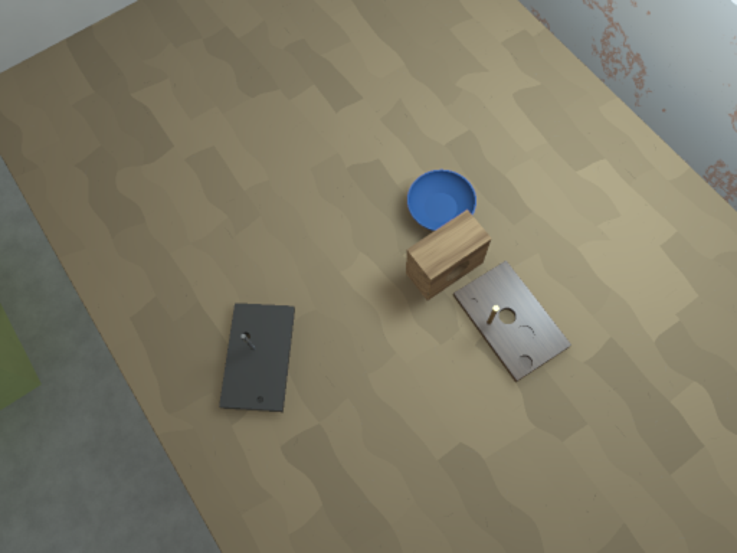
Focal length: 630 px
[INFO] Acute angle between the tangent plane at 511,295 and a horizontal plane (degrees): 0
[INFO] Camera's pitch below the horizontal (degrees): 69
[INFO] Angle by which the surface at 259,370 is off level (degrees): 0
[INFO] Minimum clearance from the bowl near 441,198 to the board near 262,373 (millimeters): 227
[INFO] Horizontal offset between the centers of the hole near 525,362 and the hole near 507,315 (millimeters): 72
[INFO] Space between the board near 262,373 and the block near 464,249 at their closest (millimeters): 177
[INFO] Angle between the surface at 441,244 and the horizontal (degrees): 0
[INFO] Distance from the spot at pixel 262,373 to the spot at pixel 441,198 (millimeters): 391
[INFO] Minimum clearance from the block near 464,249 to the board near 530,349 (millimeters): 14
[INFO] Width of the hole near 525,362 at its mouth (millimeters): 21
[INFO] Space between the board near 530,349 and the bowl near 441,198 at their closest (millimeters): 79
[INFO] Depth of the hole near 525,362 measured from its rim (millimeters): 7
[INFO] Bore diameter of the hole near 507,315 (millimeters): 26
